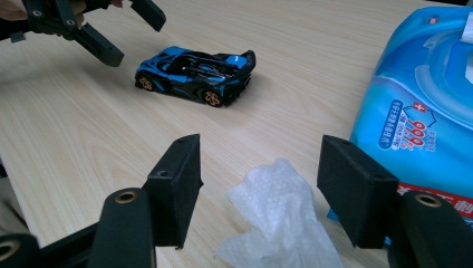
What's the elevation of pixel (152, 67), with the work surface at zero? It's 0.024 m up.
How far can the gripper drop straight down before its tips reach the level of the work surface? The drop is 0.077 m.
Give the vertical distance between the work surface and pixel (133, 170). It's 0.000 m up.
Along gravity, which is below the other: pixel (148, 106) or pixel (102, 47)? Pixel (148, 106) is lower.
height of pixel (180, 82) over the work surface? It's 0.021 m up.
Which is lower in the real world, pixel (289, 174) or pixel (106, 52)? Pixel (289, 174) is lower.
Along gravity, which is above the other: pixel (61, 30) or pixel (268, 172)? Pixel (61, 30) is higher.
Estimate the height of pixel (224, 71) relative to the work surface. It's 0.028 m up.
